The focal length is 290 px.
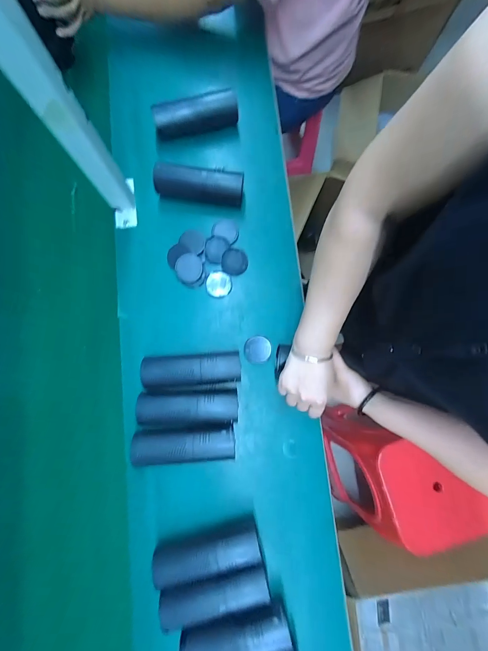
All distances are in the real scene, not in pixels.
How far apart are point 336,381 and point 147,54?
29.84 inches

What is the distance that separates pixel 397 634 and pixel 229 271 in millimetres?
1195

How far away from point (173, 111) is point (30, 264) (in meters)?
0.408

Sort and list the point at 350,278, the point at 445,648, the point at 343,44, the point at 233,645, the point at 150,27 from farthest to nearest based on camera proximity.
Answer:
the point at 445,648, the point at 343,44, the point at 150,27, the point at 233,645, the point at 350,278

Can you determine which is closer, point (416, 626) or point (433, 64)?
point (416, 626)

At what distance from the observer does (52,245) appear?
584 millimetres

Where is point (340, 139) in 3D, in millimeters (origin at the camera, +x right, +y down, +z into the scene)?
(499, -961, 1475)

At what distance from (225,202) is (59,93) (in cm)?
29.4

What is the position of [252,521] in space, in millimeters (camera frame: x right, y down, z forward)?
(15, 327, 478)

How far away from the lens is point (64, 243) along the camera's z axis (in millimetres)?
592

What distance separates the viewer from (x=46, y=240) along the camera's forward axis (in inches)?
22.58

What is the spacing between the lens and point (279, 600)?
0.451m

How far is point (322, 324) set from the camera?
39.1cm

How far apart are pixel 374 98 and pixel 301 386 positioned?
1532 mm

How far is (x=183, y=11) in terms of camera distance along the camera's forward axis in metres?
0.543

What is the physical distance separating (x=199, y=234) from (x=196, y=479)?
1.457ft

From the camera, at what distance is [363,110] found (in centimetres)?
136.7

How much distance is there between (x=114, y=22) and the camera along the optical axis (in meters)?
0.550

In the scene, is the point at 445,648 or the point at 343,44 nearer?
the point at 343,44

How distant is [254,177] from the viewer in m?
0.623

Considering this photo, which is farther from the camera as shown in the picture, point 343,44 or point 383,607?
point 383,607

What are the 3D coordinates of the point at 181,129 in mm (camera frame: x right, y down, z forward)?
(-120, -378, 552)

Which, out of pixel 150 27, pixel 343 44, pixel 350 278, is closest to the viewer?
pixel 350 278
